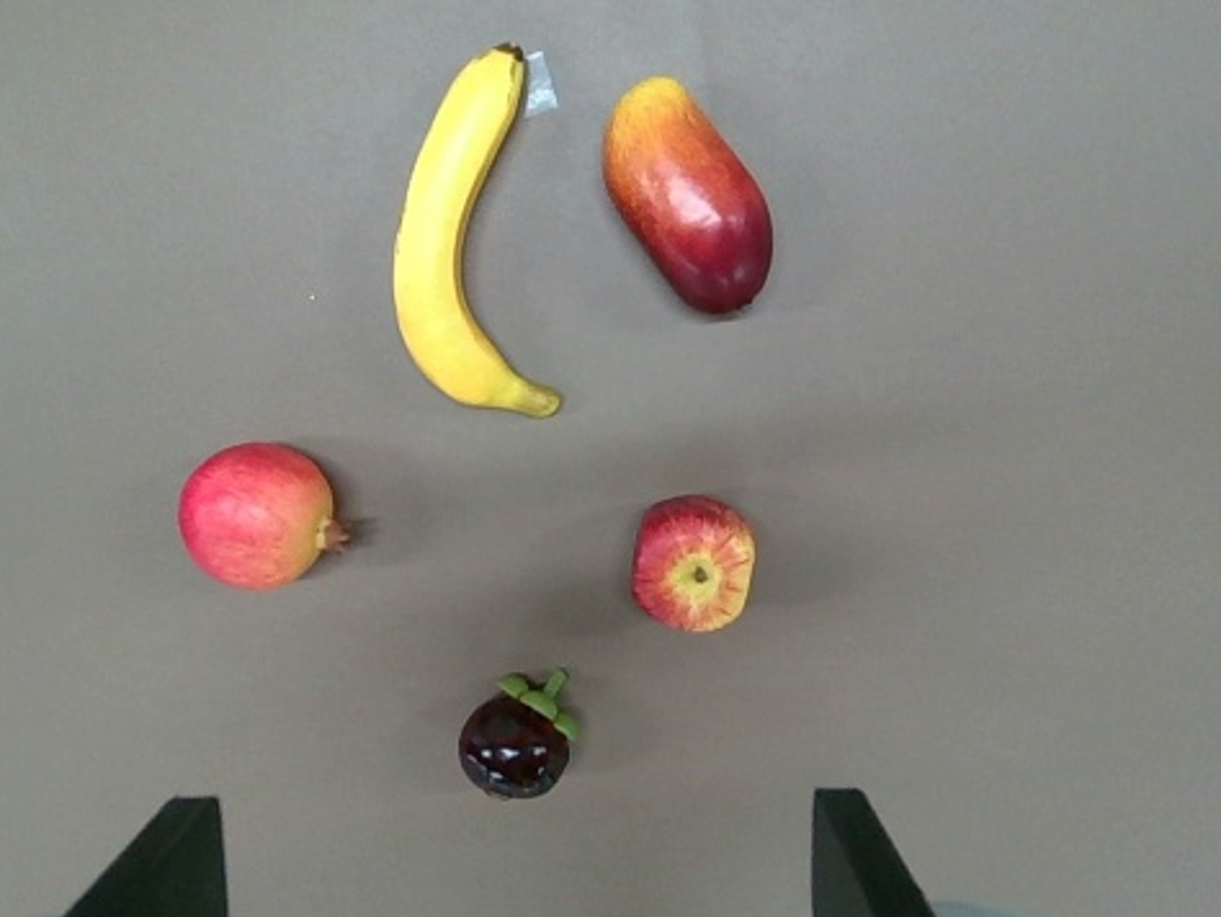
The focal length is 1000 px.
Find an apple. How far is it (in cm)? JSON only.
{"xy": [696, 544], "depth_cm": 50.3}
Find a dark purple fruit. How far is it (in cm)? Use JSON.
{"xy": [513, 737], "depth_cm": 54.0}
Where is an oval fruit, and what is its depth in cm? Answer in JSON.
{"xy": [686, 194], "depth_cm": 47.5}
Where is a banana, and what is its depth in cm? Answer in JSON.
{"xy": [444, 338], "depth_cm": 51.1}
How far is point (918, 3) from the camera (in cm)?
50.6
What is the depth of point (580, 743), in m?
0.589
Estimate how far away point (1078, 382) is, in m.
0.541
